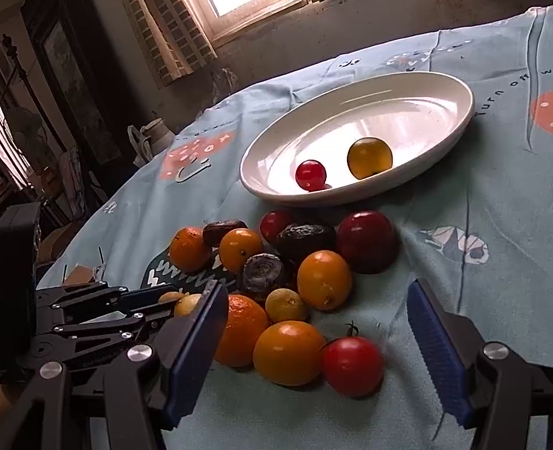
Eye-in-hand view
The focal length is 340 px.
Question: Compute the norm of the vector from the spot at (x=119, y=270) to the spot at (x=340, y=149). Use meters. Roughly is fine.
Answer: It's about 0.30 m.

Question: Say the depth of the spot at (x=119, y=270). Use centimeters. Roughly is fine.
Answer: Its depth is about 39 cm.

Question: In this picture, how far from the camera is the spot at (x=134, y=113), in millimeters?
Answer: 1637 mm from the camera.

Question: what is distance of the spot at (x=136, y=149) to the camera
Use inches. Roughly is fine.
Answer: About 52 in from the camera.

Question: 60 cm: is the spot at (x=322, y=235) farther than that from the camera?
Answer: No.

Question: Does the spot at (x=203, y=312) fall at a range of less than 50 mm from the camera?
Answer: No.

